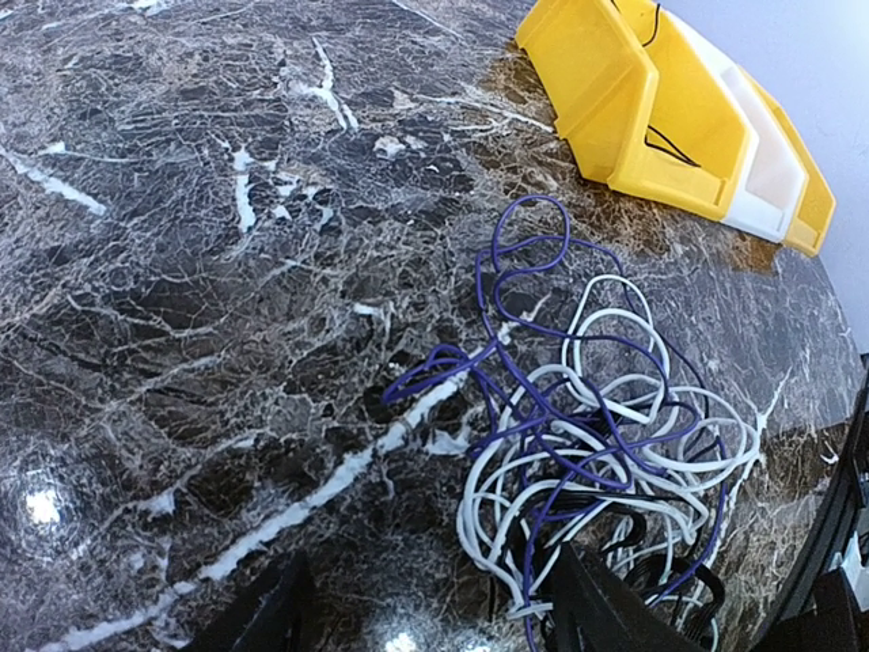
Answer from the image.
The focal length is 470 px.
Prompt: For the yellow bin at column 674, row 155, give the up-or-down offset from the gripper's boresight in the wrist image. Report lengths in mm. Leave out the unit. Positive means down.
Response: -85

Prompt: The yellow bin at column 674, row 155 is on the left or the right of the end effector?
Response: right

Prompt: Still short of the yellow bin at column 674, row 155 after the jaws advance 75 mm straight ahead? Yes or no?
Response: yes

